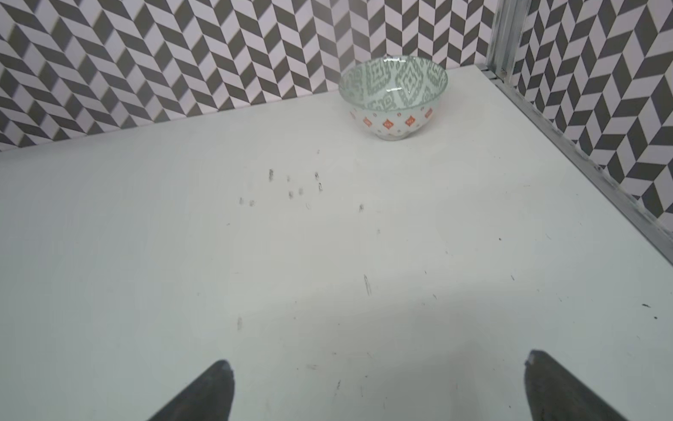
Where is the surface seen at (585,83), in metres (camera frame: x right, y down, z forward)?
(0.282, -0.134, 0.302)

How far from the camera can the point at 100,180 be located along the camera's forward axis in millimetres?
361

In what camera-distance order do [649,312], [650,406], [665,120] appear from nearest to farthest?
[650,406] < [649,312] < [665,120]

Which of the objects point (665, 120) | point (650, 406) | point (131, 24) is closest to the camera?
point (650, 406)

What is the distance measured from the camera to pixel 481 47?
1.367ft

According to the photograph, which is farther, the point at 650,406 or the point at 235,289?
the point at 235,289

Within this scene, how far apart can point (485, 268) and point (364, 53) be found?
0.33 meters

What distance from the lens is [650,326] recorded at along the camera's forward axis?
0.560 feet

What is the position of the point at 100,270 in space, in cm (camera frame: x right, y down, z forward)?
(-20.4, 4.8, 26.7)

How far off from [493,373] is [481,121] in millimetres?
263

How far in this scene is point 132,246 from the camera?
27.9 centimetres

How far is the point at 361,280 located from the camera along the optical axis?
0.721 ft

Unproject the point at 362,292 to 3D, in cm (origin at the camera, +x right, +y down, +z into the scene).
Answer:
(2.1, 5.7, 21.4)

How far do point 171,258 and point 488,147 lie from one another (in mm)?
327

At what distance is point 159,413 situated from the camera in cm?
7.2

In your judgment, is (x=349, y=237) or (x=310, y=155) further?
(x=310, y=155)

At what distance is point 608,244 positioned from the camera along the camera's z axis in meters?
0.21

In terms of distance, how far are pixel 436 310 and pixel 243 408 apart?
0.14 m

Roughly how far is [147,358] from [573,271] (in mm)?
310

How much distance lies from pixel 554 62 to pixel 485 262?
293 millimetres

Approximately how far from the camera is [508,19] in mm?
391

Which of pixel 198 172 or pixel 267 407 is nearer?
pixel 267 407

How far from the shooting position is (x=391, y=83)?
0.34 m
